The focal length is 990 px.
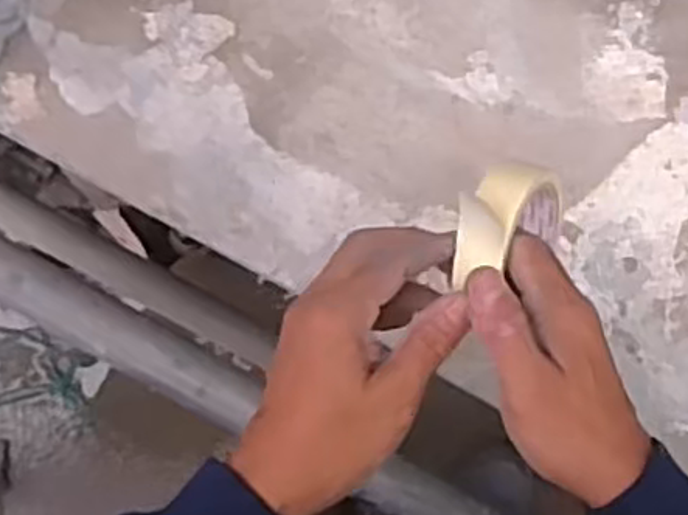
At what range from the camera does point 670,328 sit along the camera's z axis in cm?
67.0

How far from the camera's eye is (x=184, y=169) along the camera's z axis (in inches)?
28.03

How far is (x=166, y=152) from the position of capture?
71.5 cm

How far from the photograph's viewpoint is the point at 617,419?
17.18 inches

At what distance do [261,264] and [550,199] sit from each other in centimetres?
23.8

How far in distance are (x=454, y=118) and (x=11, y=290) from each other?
0.367m

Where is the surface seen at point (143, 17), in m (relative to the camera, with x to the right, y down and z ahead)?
(-0.135, -0.166, 0.722)

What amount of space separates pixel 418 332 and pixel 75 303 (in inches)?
17.16

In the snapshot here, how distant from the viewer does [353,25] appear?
709mm

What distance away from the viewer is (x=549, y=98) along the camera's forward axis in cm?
68.9

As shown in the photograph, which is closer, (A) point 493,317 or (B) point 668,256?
(A) point 493,317

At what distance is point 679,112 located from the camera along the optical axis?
0.681 meters

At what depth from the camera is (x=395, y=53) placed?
70.4 centimetres

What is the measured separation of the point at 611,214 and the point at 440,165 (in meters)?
0.126

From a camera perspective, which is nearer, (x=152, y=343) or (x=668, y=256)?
(x=668, y=256)

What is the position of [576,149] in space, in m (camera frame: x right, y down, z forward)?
(0.166, -0.077, 0.686)

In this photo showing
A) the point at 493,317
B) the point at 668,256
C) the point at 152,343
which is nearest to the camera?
the point at 493,317

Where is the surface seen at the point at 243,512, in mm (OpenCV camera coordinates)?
(-42, 112, 447)

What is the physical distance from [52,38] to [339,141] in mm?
208

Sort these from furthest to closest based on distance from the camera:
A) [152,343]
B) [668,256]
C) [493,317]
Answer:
[152,343] → [668,256] → [493,317]

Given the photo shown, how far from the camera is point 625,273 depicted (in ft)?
2.213

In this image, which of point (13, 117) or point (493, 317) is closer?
point (493, 317)
